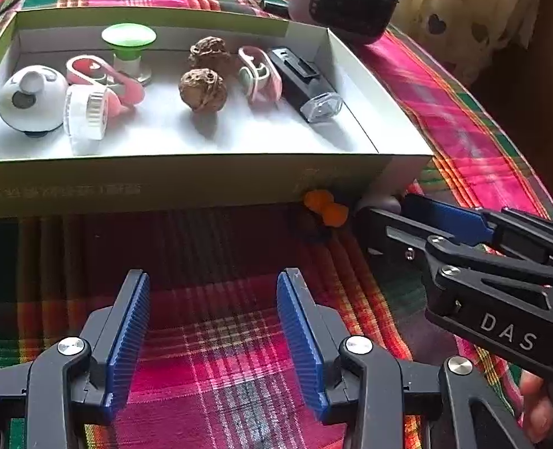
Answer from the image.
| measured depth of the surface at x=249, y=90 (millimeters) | 209 |
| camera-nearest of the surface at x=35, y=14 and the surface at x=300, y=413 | surface at x=300, y=413 |
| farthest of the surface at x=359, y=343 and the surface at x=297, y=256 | surface at x=297, y=256 |
